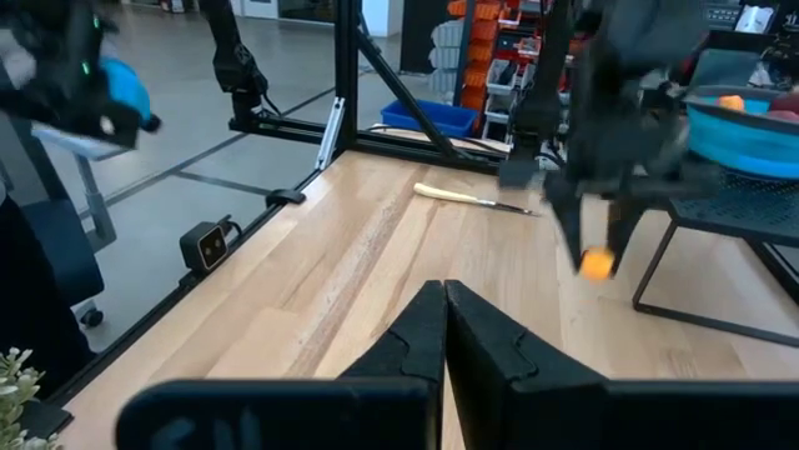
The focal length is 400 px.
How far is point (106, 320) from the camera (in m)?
1.45
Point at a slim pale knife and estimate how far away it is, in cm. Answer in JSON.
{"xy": [422, 189], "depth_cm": 70.0}
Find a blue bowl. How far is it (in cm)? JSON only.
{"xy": [744, 139], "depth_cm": 47.4}
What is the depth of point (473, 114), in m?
2.52
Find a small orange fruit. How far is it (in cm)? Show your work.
Pixel: (597, 258)
Opposite edges: (597, 248), (597, 280)
Size in pixels = 280 − 248 = 32 px
Physical size ≈ 3.0 cm
Distance from the camera = focal length × physical size / size in pixels = 400 × 3.0 / 32 = 37.5 cm
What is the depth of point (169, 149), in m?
2.75
